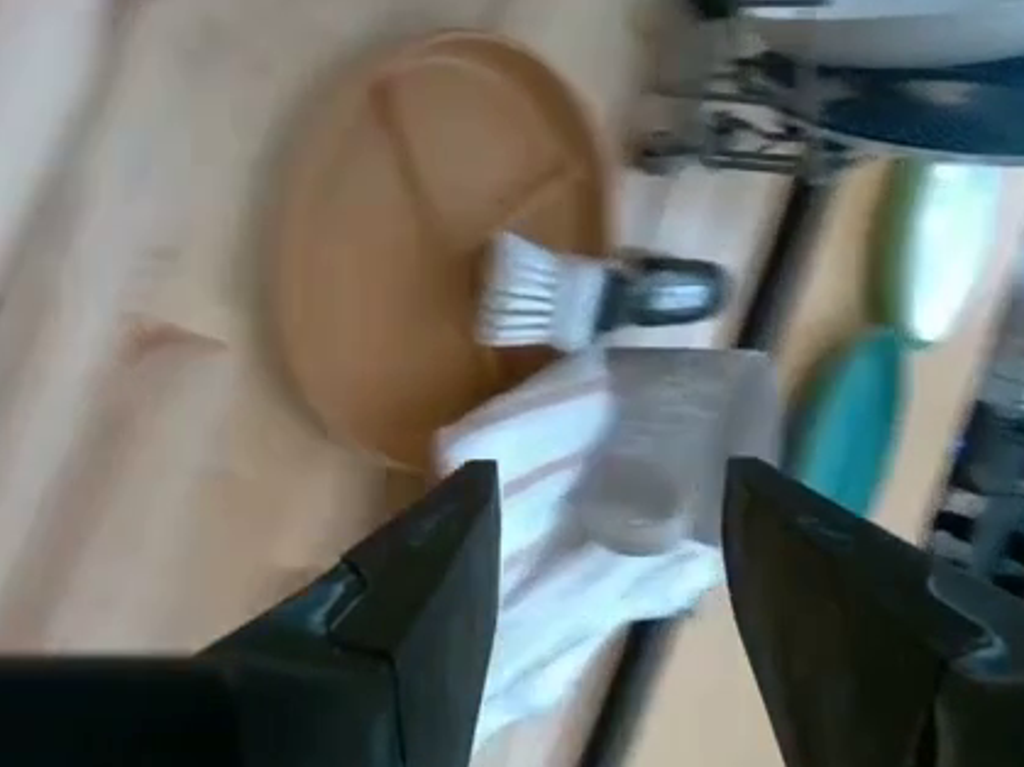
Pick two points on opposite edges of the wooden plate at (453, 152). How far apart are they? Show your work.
Real size ≈ 18.1 cm
Opposite edges: (332, 432), (527, 52)
Size in the image = √((527 - 332)² + (432 - 52)²) = 427 px
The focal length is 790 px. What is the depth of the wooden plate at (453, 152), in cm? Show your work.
Depth = focal length · real size / size in the image = 790 · 18.1 / 427 = 33.5 cm
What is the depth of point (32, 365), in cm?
23.7
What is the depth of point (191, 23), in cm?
24.7
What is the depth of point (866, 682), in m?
0.073
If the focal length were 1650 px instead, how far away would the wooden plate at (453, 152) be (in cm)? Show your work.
Depth = focal length · real size / size in the image = 1650 · 18.1 / 427 = 69.9 cm
